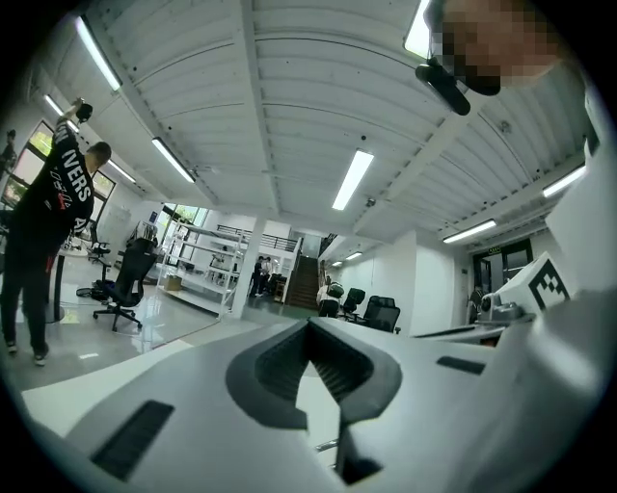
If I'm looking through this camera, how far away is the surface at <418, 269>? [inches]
112.4
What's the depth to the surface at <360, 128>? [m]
1.412
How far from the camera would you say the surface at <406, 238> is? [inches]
132.5
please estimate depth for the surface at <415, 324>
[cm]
258.4
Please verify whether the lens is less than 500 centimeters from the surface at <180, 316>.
yes
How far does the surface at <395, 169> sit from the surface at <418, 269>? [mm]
2294
